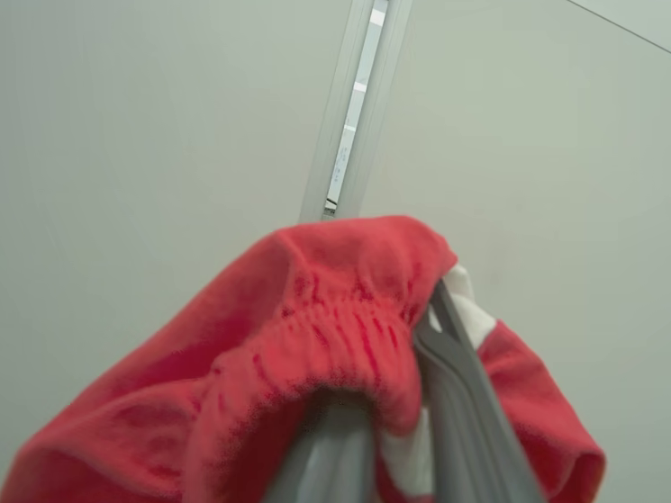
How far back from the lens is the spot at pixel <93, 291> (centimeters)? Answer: Maybe 63.6 centimeters.
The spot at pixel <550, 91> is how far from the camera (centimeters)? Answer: Maybe 72.3 centimeters.
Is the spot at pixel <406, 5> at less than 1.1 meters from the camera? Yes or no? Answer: yes
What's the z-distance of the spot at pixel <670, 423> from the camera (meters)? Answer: About 0.814 meters.
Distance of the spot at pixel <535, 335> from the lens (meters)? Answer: The camera is 0.746 meters from the spot at pixel <535, 335>.
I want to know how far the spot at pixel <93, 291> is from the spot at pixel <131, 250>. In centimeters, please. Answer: Roughly 7.4 centimeters in a straight line.
